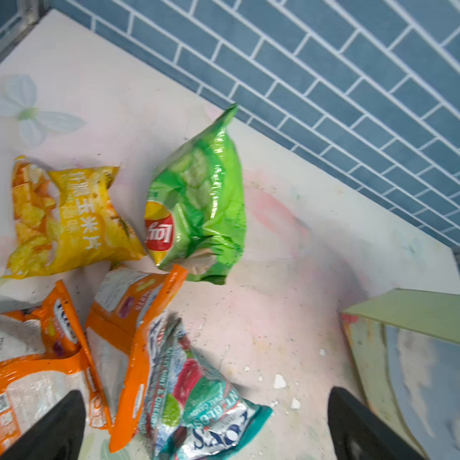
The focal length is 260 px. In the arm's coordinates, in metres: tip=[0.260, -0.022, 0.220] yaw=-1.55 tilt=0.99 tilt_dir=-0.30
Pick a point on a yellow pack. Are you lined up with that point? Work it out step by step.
Yellow pack: pixel (73, 232)
Going straight down, the gripper lands at: (136, 386)
Offset right in the picture ≈ -0.068 m
Offset up in the picture ≈ 0.131 m
Picture right, in the arm's axes = (cos(yaw), sin(yaw)) = (cos(-1.55), sin(-1.55)) = (0.021, -1.000)
Picture up, in the arm's axes = (-sin(yaw), cos(yaw)) = (1.000, 0.021)
Move = offset right × picture right + offset up × picture up = -0.068 × (0.021, -1.000) + 0.131 × (1.000, 0.021) = (0.130, 0.071) m
Target = tip + move = (0.260, -0.022) + (0.130, 0.071) = (0.390, 0.049) m
Distance to move = √(0.130² + 0.071²) = 0.148 m
Lined up (within 0.02 m)? 0.148 ≥ 0.02, so no
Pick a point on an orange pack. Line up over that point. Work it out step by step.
Orange pack: pixel (127, 321)
Going straight down, the gripper lands at: (136, 386)
Offset right in the picture ≈ -0.012 m
Offset up in the picture ≈ 0.043 m
Picture right, in the arm's axes = (cos(yaw), sin(yaw)) = (cos(-1.55), sin(-1.55)) = (0.021, -1.000)
Picture up, in the arm's axes = (-sin(yaw), cos(yaw)) = (1.000, 0.021)
Move = offset right × picture right + offset up × picture up = -0.012 × (0.021, -1.000) + 0.043 × (1.000, 0.021) = (0.043, 0.013) m
Target = tip + move = (0.260, -0.022) + (0.043, 0.013) = (0.303, -0.009) m
Distance to move = √(0.043² + 0.013²) = 0.045 m
Lined up before the move (within 0.02 m)? 0.045 ≥ 0.02, so no
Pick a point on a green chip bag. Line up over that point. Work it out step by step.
Green chip bag: pixel (196, 211)
Going straight down, the gripper lands at: (136, 386)
Offset right in the picture ≈ 0.046 m
Offset up in the picture ≈ 0.156 m
Picture right, in the arm's axes = (cos(yaw), sin(yaw)) = (cos(-1.55), sin(-1.55)) = (0.021, -1.000)
Picture up, in the arm's axes = (-sin(yaw), cos(yaw)) = (1.000, 0.021)
Move = offset right × picture right + offset up × picture up = 0.046 × (0.021, -1.000) + 0.156 × (1.000, 0.021) = (0.157, -0.043) m
Target = tip + move = (0.260, -0.022) + (0.157, -0.043) = (0.417, -0.065) m
Distance to move = √(0.157² + (-0.043)²) = 0.163 m
Lined up before the move (within 0.02 m)? 0.163 ≥ 0.02, so no
